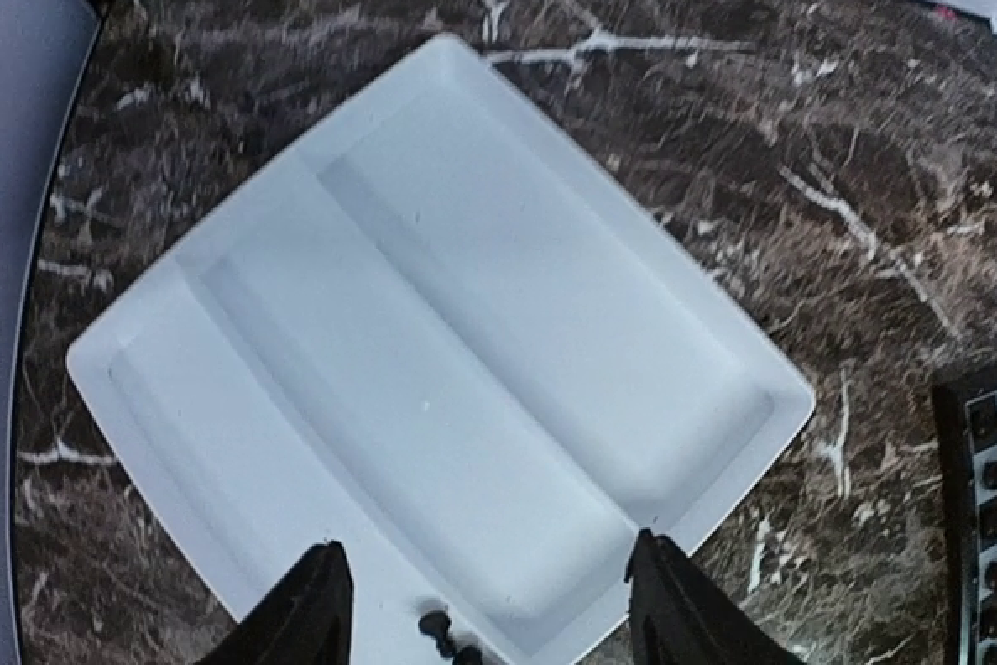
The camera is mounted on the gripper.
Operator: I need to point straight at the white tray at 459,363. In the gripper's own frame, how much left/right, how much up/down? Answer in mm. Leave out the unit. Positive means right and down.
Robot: (-12, 67)
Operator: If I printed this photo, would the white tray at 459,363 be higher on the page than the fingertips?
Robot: yes
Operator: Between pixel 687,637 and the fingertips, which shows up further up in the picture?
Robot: the fingertips
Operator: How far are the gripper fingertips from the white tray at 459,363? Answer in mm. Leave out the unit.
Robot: 182
